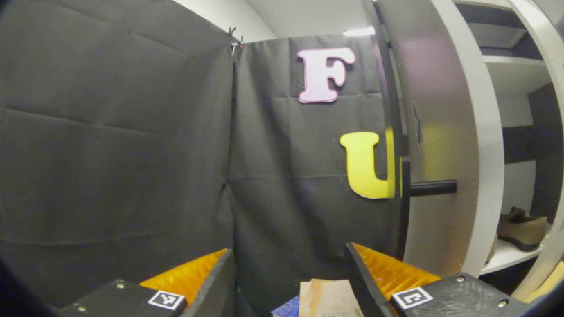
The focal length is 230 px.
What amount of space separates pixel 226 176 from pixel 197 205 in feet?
0.817

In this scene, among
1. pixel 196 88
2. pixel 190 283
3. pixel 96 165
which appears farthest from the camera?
pixel 196 88

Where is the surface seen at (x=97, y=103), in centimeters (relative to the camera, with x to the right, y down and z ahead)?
(-63.6, -19.3, 54.0)

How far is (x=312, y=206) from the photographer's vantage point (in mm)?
991

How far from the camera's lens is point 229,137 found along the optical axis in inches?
42.48

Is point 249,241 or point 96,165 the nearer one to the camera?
point 96,165

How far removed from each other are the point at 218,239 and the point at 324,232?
0.492 meters

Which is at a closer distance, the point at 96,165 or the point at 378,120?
the point at 96,165

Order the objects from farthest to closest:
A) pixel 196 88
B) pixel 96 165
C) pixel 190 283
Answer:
1. pixel 196 88
2. pixel 96 165
3. pixel 190 283

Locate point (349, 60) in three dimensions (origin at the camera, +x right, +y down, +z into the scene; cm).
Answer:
(33.6, -54.5, 95.7)

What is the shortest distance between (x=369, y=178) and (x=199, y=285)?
3.193ft

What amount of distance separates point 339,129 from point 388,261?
0.920 m

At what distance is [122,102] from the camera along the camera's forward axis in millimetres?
625

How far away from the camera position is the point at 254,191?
104.5 cm

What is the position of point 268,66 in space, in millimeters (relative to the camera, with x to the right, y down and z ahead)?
(-72, -536, 1051)

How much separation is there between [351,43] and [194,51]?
2.686 feet

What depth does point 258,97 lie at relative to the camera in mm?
1056

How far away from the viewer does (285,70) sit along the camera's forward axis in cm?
103.4

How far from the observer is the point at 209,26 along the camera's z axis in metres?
0.997

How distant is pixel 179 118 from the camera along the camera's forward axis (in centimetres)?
83.8

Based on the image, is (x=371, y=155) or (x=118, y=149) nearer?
(x=118, y=149)

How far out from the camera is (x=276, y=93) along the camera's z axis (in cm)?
104.0

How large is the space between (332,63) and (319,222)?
35.68 inches
